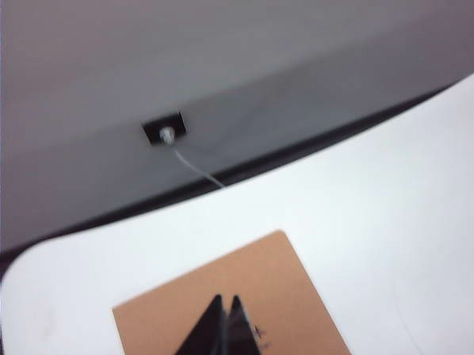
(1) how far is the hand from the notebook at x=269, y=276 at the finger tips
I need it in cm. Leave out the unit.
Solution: 27.5
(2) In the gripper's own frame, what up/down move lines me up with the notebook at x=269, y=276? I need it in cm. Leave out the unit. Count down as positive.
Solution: 19.1
